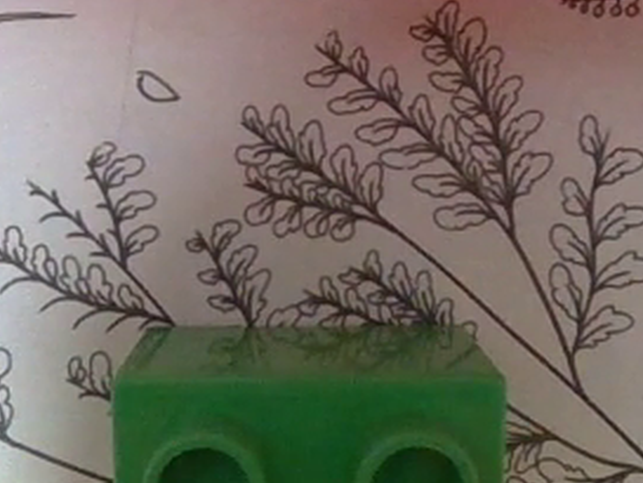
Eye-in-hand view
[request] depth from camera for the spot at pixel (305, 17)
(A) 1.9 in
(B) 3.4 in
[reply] (B) 3.4 in
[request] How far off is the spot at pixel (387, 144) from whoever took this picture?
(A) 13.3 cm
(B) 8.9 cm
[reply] (B) 8.9 cm
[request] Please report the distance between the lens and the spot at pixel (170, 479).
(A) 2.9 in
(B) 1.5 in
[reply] (A) 2.9 in
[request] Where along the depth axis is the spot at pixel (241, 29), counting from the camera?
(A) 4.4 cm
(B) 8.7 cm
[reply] (B) 8.7 cm
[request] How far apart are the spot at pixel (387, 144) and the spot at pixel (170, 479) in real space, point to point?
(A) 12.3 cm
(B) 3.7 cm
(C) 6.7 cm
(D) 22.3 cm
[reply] (B) 3.7 cm
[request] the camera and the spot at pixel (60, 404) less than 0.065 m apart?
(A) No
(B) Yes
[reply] (A) No
